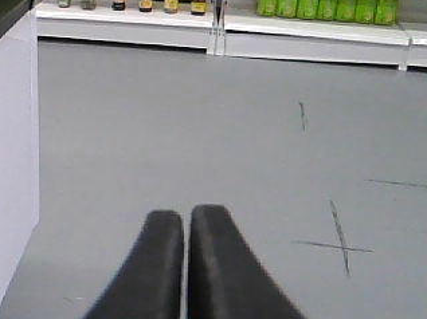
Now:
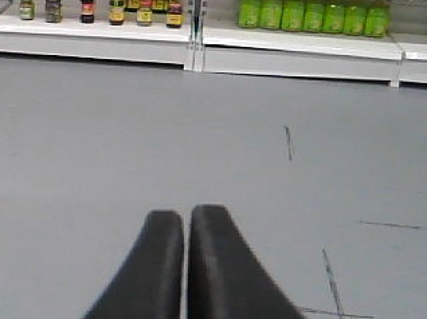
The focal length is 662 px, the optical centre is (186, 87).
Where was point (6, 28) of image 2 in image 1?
[46, 14]
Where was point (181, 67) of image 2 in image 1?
[205, 51]
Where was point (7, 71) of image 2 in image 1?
[47, 53]
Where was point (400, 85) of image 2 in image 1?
[408, 68]
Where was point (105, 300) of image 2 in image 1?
on the gripper
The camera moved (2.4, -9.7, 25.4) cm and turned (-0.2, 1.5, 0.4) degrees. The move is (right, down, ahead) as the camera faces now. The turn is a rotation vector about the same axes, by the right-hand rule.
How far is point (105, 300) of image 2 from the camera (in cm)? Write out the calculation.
In image 1: it moves with the camera, so can't triangulate
Estimated depth ≈ 9.8 cm
